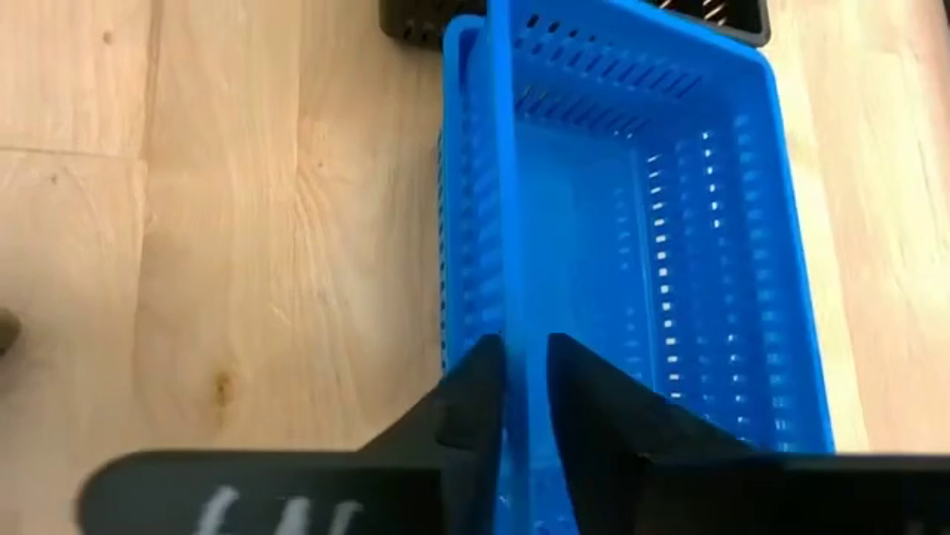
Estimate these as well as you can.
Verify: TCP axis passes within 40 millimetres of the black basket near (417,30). Nope.
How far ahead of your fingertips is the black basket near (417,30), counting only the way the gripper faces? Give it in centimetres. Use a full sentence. The black basket near (417,30) lies ahead of the gripper tips, along the gripper axis, by 11.1 centimetres.
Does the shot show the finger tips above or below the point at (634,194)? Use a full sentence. In the shot, the finger tips are below the point at (634,194).
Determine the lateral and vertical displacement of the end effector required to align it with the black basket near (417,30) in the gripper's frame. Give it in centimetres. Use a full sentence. The gripper should go 3.4 centimetres to the left and 7.7 centimetres up.
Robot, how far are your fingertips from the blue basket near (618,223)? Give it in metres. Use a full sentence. From the end effector fingertips to the blue basket near (618,223) it is 0.109 metres.
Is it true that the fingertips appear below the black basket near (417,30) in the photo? Yep.
